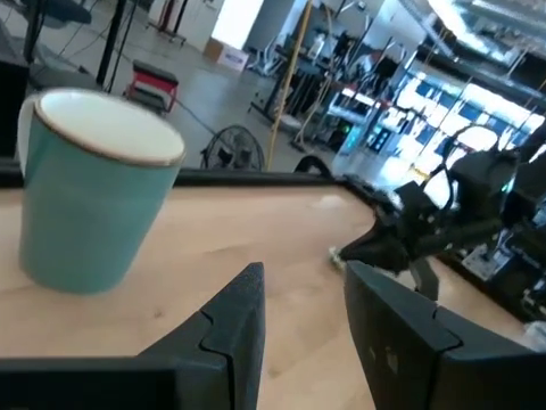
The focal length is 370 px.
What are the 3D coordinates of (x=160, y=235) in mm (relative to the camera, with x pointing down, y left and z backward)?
(31, 114, -371)

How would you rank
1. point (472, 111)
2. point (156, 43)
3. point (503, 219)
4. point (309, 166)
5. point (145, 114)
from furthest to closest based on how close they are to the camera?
point (156, 43)
point (472, 111)
point (309, 166)
point (503, 219)
point (145, 114)

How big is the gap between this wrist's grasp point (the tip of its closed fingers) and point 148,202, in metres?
0.164

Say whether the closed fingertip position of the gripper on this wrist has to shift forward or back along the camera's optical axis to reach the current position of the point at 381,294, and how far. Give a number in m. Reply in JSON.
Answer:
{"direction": "back", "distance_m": 0.028}

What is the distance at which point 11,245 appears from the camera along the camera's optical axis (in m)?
0.274

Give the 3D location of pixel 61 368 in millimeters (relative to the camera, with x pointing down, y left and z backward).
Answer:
(16, 20, -34)

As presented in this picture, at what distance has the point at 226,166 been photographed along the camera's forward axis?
6.302ft

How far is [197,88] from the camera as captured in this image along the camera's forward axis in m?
4.196

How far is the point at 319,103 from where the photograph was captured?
13.485 feet

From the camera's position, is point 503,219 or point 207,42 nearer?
point 503,219

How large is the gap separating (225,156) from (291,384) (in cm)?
171.4

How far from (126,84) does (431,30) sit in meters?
3.395

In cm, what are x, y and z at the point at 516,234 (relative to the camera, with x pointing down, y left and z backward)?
(5.1, -42.9, -64.7)

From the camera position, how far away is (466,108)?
4095 mm

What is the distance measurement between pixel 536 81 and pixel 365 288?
4.949 metres

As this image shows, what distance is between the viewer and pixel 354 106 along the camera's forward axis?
4268 mm

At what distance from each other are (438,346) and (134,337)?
24.3cm

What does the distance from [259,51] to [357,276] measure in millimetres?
5130

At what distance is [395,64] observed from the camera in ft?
14.150

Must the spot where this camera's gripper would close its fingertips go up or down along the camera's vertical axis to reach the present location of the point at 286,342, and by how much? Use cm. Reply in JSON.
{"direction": "down", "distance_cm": 10.1}

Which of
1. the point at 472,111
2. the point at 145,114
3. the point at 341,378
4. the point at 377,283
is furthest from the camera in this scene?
the point at 472,111

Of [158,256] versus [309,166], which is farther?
[309,166]

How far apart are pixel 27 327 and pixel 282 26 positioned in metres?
5.007

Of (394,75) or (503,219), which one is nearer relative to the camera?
(503,219)

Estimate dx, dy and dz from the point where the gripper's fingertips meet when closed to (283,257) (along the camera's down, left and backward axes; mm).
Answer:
(44, -4, -336)

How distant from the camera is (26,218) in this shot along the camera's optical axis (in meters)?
0.245

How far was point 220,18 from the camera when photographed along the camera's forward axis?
15.455 ft
